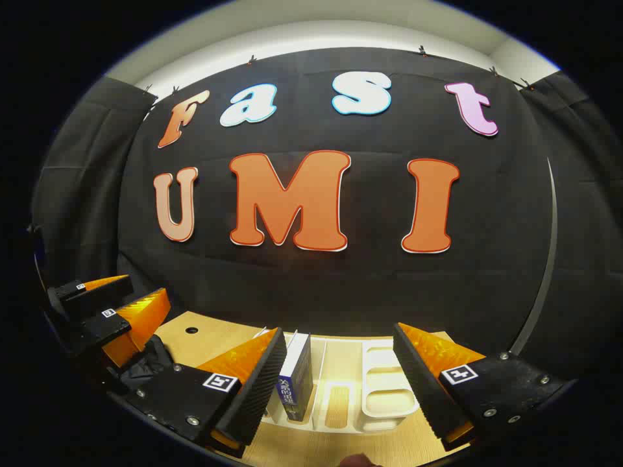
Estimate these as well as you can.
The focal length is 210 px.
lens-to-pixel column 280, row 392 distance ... 23.3 centimeters.
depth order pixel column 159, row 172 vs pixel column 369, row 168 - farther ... Pixel column 159, row 172.
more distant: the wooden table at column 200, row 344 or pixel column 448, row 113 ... The wooden table at column 200, row 344.
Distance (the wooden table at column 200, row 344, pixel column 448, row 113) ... 119.3 centimeters.
